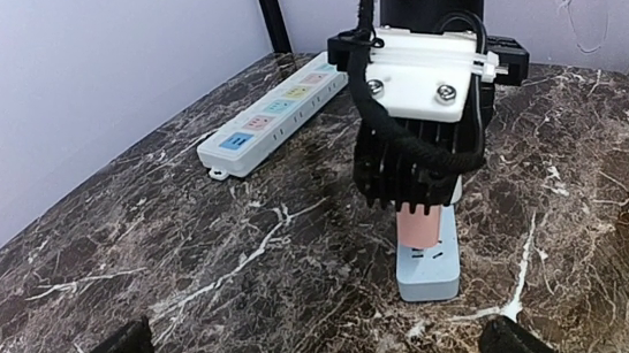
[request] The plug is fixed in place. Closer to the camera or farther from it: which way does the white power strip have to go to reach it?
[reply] closer
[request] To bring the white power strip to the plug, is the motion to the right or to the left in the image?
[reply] right
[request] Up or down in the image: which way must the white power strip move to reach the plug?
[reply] down
